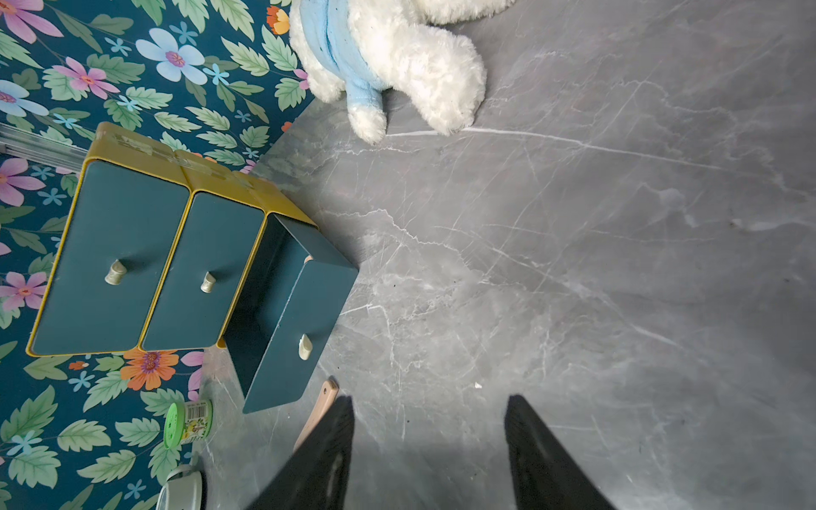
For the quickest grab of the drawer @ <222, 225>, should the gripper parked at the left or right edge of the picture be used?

left

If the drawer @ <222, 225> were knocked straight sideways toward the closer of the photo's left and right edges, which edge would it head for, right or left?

left

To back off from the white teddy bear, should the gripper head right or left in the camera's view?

right

